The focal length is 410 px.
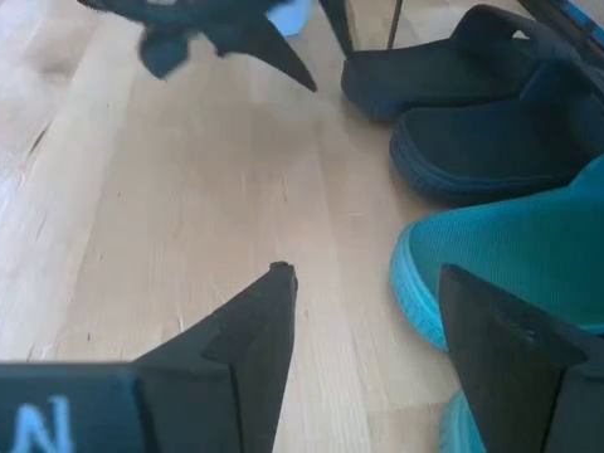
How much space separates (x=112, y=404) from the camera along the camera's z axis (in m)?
0.04

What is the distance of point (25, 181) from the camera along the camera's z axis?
10.33 inches

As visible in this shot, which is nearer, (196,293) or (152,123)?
(196,293)

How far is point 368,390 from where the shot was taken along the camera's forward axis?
7.27 inches

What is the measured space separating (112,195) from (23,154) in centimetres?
7.6

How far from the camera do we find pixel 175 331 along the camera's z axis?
0.661 feet

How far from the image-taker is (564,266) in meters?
0.21

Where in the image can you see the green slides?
[580,252]

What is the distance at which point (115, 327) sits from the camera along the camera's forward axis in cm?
20.2

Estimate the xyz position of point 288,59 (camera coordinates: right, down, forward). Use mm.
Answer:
(-9, -112, 274)

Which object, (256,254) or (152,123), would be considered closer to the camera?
(256,254)

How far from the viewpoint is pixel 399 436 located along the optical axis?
0.566ft

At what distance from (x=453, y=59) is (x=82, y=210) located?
0.29 metres

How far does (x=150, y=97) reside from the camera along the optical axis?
325mm

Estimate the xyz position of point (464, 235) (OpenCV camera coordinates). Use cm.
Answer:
(8.7, 0.5, 21.3)

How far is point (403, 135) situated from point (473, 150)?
0.151ft

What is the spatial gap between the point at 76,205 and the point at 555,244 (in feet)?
0.92

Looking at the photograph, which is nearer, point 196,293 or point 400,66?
point 196,293
